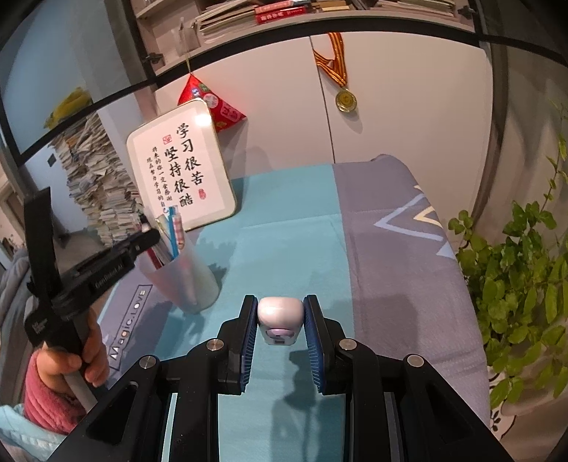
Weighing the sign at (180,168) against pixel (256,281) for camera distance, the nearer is pixel (256,281).
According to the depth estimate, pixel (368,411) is 4.3 centimetres from the camera.
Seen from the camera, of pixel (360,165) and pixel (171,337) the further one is pixel (360,165).
